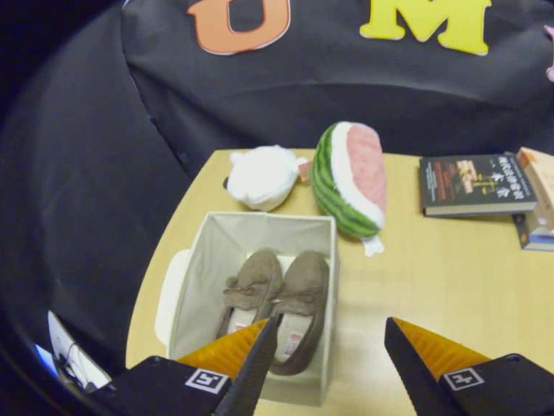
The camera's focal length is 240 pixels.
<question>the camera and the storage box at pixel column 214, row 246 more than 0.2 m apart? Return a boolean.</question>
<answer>True</answer>
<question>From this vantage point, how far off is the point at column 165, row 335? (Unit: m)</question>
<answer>0.382</answer>
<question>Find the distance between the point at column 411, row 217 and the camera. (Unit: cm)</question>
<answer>44.1</answer>
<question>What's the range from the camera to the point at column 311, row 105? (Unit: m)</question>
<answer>0.649</answer>
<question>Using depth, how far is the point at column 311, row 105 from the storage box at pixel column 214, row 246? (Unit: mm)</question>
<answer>547</answer>
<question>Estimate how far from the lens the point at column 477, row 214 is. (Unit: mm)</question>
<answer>354</answer>
